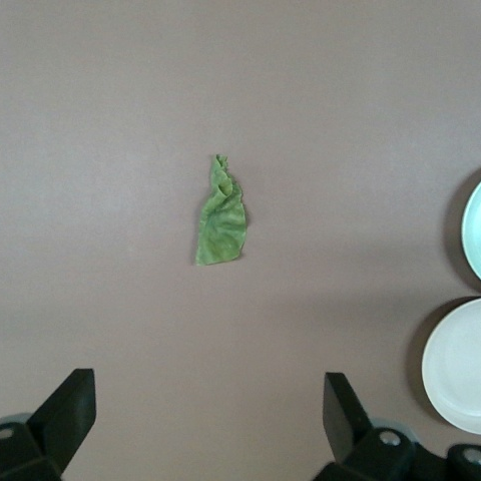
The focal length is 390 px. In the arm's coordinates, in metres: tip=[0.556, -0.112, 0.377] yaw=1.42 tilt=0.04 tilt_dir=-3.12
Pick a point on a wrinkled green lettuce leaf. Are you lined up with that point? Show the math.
Wrinkled green lettuce leaf: pixel (223, 222)
Spot straight below the gripper: (229, 274)
Error right in the picture ~ -0.006 m
Error up in the picture ~ 0.073 m
Picture right, in the arm's axes = (cos(yaw), sin(yaw)) = (cos(1.42), sin(1.42)) = (0.150, 0.989)
Picture up, in the arm's axes = (-sin(yaw), cos(yaw)) = (-0.989, 0.150)
Move = error right * picture right + error up * picture up = -0.006 * (0.150, 0.989) + 0.073 * (-0.989, 0.150) = (-0.073, 0.005) m
Goal = tip + move = (0.556, -0.112) + (-0.073, 0.005) = (0.483, -0.107) m
Length of the move = sqrt((-0.073)**2 + 0.005**2) = 0.073 m
Lined up (within 0.02 m)? 0.073 >= 0.02, so no
